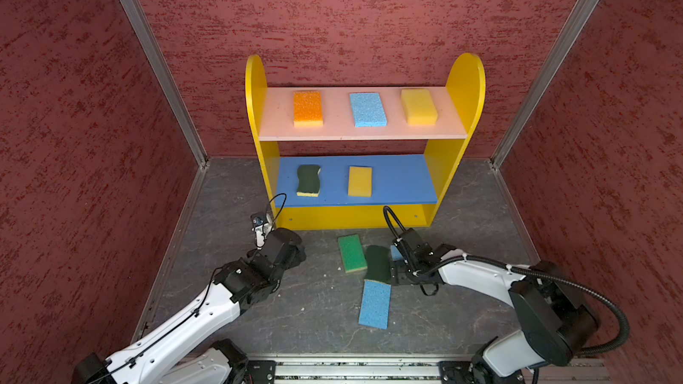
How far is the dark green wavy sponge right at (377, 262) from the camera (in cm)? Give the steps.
Edges: (377, 245), (377, 280)
Actual size: about 11.2 cm
Apparent size = 280 - 245 = 35 px
Focal length: about 310 px
Depth = focal length * actual size / apparent size = 310 * 11.2 / 35 = 99.2 cm
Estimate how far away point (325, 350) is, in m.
0.80
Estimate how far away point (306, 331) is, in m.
0.83
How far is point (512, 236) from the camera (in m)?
1.02
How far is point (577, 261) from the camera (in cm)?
86.0
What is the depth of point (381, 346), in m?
0.81
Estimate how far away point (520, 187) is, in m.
1.12
